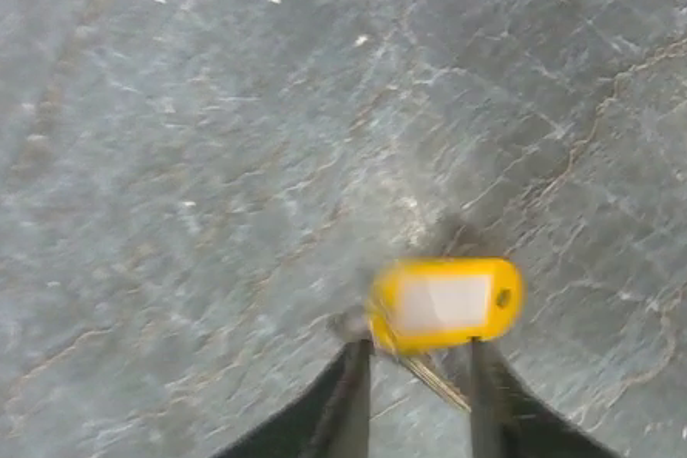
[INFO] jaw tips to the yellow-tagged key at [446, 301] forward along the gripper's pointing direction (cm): 2.3
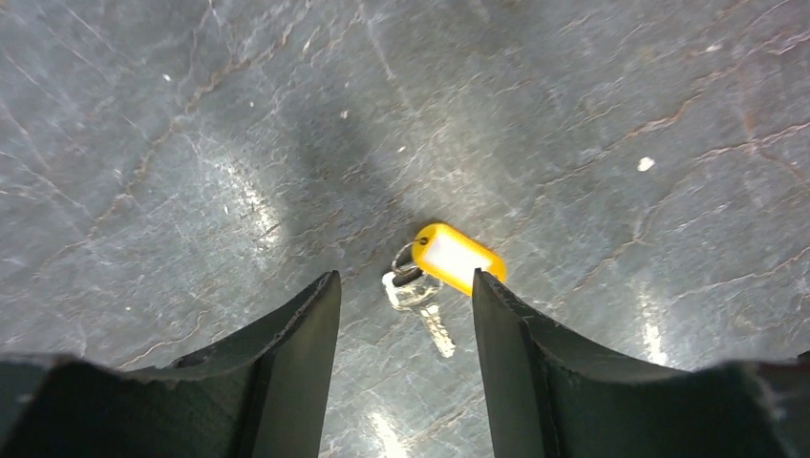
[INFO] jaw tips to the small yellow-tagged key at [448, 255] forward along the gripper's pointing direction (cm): 2.1
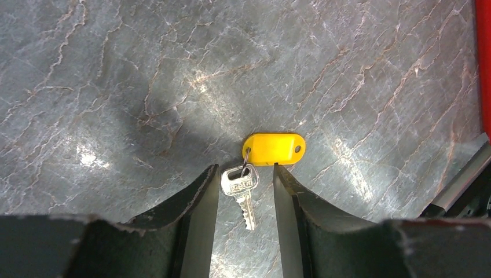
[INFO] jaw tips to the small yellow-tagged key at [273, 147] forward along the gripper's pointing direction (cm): 2.2
